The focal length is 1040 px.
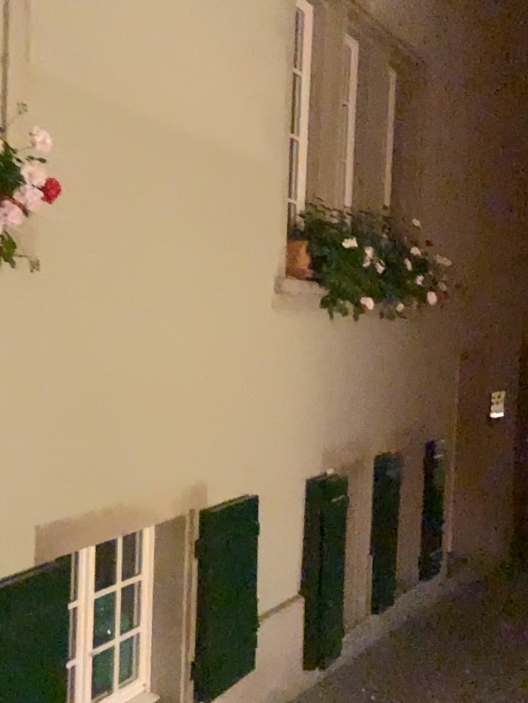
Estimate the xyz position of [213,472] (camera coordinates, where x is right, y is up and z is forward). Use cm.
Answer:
(-23, -54, 464)

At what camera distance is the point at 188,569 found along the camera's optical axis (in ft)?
14.9

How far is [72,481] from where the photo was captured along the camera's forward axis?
11.9 ft

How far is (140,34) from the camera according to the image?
3877mm

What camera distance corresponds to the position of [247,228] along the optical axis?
15.8ft

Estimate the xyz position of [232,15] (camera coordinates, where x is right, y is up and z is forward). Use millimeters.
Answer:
(-140, 1499, 4599)

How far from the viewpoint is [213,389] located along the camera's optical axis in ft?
15.0

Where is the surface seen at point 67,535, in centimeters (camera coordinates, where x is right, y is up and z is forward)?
(-69, -64, 359)

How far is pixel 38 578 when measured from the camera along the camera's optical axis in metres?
3.30

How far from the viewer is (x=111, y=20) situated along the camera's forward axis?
145 inches

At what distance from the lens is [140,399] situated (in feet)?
13.3

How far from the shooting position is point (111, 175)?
3.75 m
